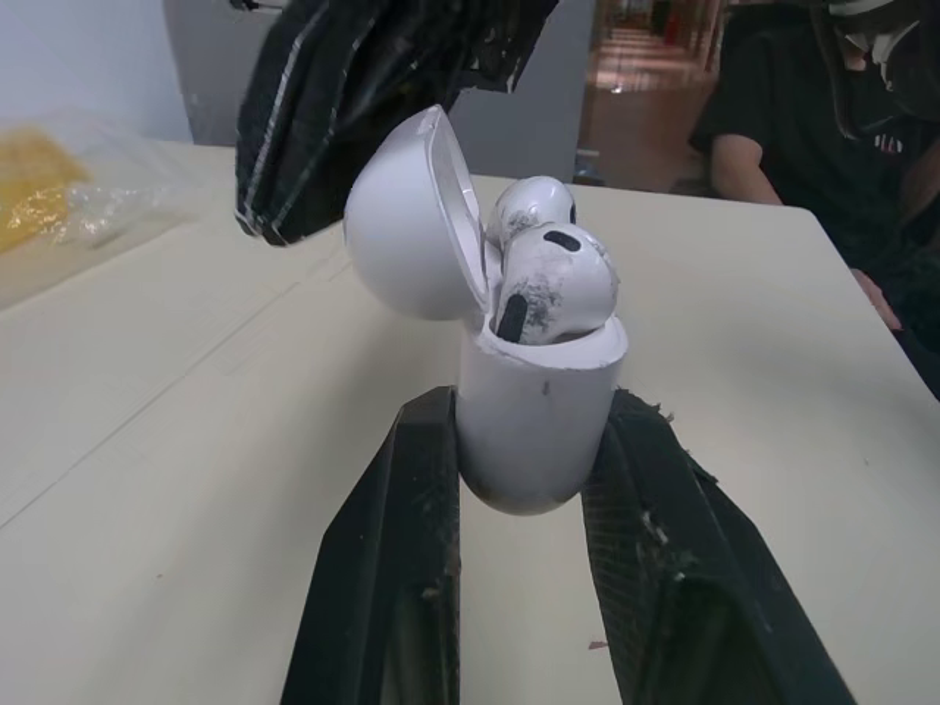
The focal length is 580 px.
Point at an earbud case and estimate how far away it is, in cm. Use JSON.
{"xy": [533, 403], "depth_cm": 6.8}
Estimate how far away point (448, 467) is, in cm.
6.9
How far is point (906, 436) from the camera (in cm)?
27.8
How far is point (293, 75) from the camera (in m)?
0.083
